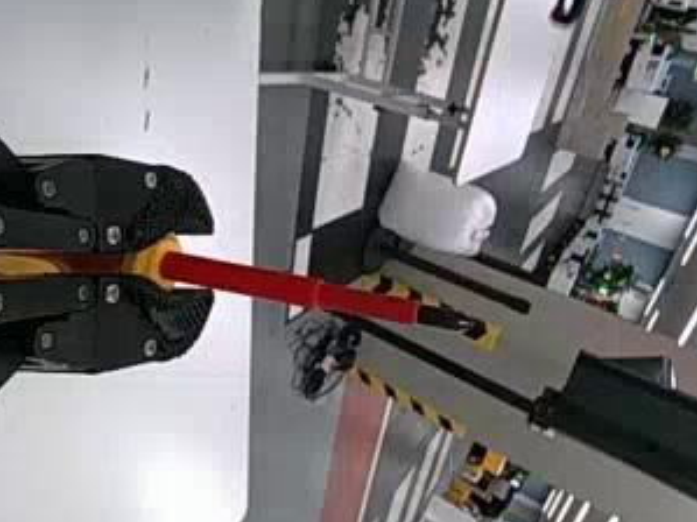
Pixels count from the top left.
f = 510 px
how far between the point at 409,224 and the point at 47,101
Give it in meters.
~2.251 m
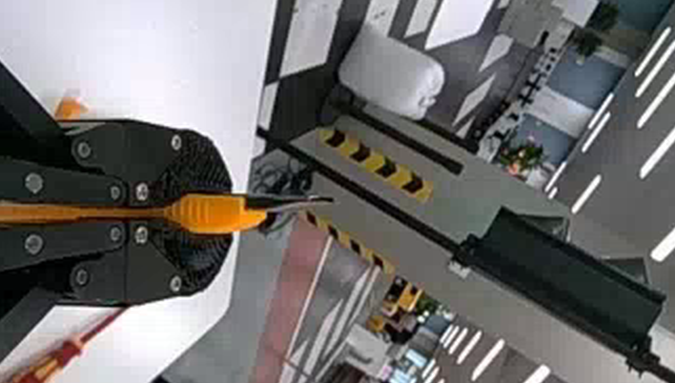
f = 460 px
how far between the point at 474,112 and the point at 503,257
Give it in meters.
~6.966 m
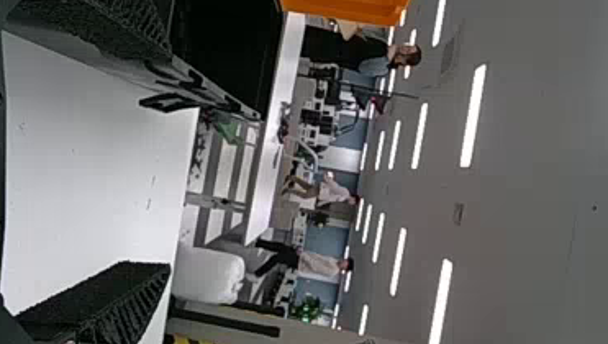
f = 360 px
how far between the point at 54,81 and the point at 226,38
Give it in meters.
~0.288 m
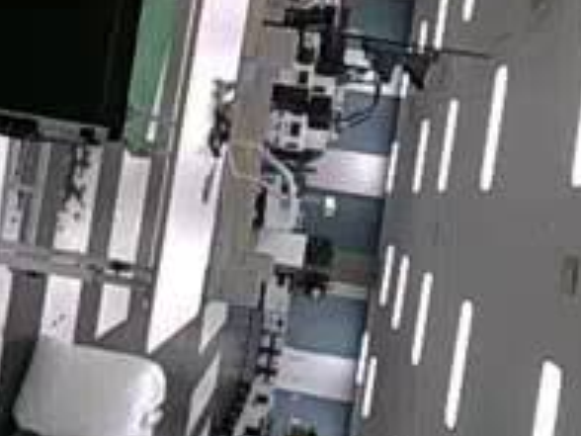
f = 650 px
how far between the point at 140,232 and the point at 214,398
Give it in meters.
~5.540 m
